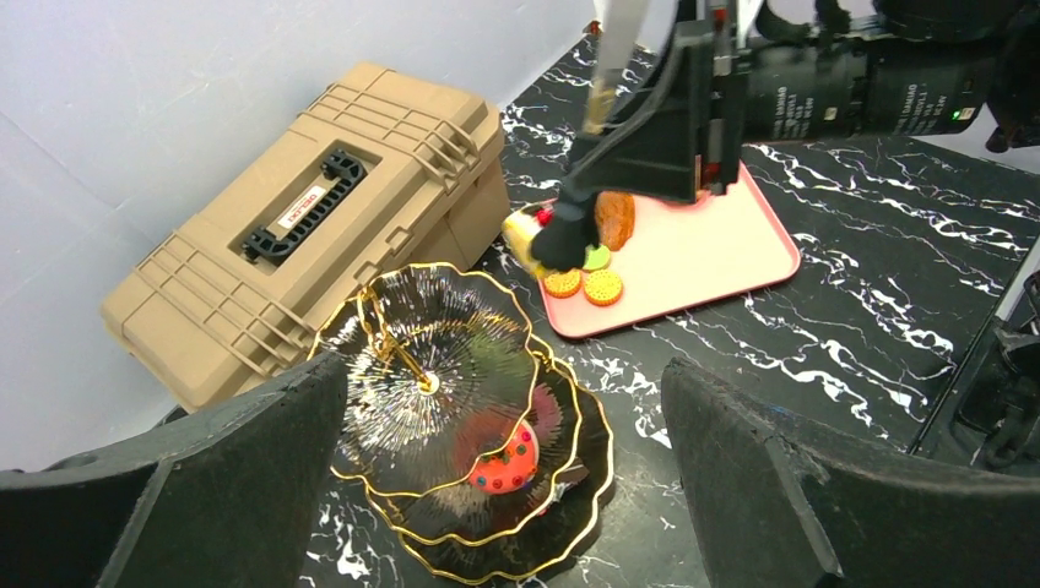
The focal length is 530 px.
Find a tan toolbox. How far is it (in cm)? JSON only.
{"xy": [369, 195], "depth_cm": 53.3}
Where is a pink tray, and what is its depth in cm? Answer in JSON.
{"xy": [709, 250], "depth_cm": 66.1}
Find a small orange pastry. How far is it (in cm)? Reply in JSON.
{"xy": [605, 287], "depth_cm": 65.6}
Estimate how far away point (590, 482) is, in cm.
52.6
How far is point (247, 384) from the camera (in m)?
0.474
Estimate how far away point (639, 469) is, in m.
0.549
